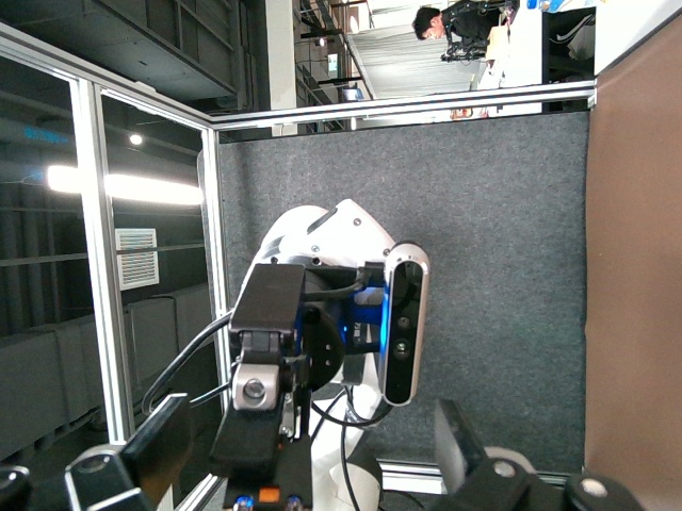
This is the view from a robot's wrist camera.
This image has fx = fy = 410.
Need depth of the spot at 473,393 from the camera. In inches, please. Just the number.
53.2
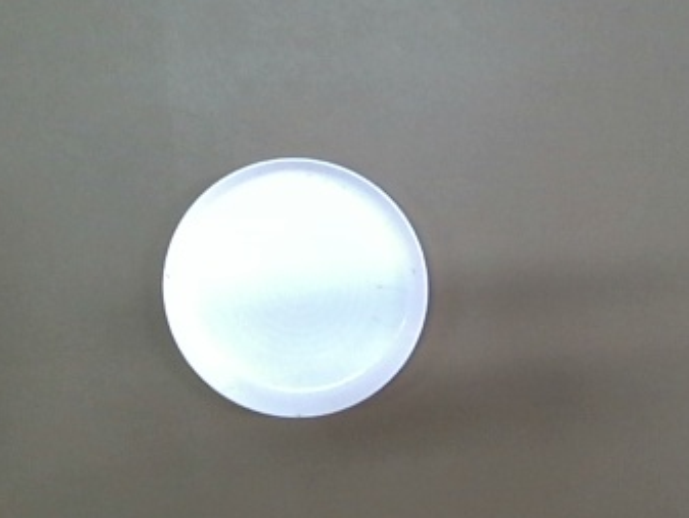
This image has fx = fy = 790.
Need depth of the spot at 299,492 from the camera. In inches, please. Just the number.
23.6
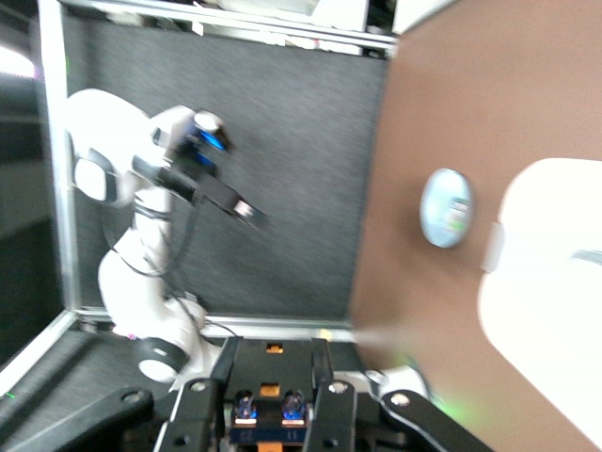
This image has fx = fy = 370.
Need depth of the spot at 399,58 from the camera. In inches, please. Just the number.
49.8
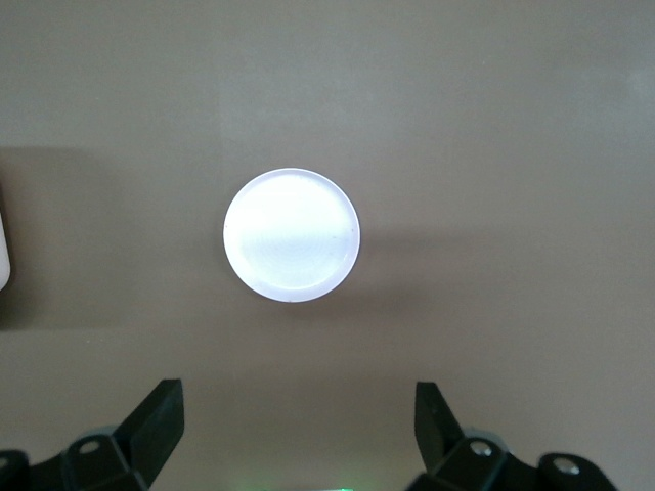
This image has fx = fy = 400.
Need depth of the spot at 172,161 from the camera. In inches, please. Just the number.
20.9
